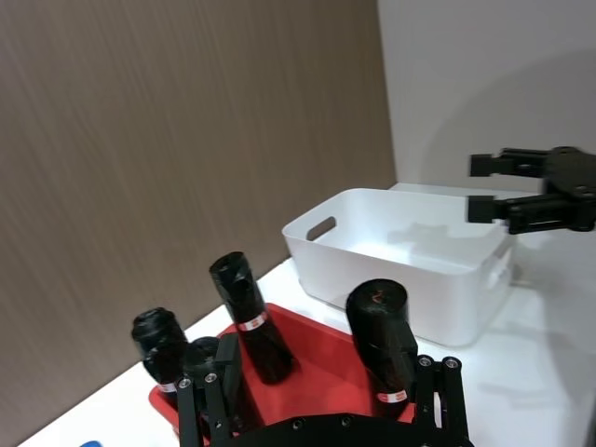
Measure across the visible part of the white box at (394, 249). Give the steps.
Real size ≈ 31.3 cm
Edges: (302, 215), (508, 291)
Size in the image = √((508 - 302)² + (291 - 215)²) = 220 px
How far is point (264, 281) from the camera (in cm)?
65.8
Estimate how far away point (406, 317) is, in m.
0.29
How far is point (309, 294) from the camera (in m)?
0.59
